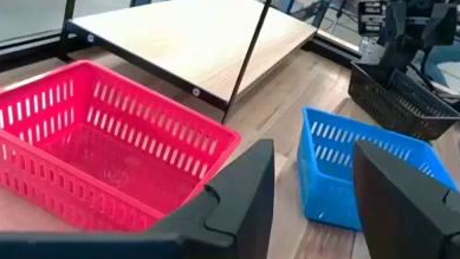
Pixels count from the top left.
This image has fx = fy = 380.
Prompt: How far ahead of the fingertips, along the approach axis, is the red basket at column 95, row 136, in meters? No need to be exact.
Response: Estimated 0.20 meters.

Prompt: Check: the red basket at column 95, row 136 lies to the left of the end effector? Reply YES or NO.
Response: YES

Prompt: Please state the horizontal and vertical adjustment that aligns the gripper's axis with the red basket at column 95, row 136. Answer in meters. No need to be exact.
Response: Shift 0.18 meters to the left and 0.09 meters down.

